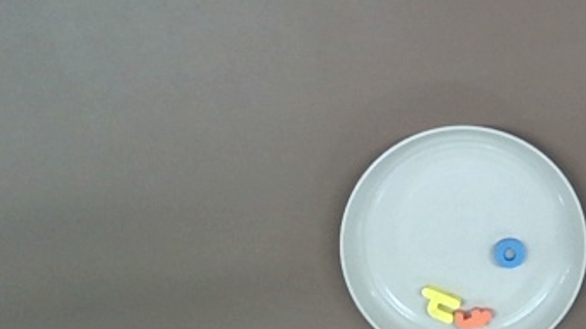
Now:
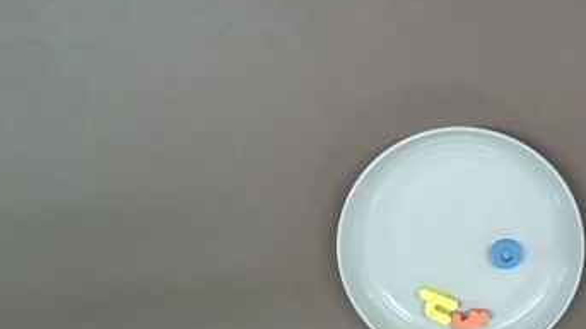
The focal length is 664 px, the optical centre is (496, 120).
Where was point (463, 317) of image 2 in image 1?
[466, 316]
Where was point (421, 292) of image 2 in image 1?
[423, 291]
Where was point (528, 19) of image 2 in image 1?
[533, 18]
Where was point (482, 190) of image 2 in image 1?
[486, 189]
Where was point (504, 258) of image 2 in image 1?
[507, 257]
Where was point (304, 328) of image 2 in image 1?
[306, 326]
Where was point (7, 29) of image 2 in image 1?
[8, 25]
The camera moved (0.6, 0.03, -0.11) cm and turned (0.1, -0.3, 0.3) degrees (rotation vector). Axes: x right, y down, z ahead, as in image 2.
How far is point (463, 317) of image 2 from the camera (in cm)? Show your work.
In image 1: (466, 316)
Lens distortion: small
Without the rotation = (466, 316) rotated by (-0.1, 0.3, -0.3) degrees = (470, 317)
Shift in x = 470 - 463 = 7 px, too small to triangulate
Depth ≈ 54.9 cm
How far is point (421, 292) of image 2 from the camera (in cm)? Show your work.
In image 1: (423, 291)
Lens distortion: small
Without the rotation = (423, 291) rotated by (-0.1, 0.3, -0.3) degrees = (427, 293)
Shift in x = 427 - 421 = 6 px, too small to triangulate
Depth ≈ 54.7 cm
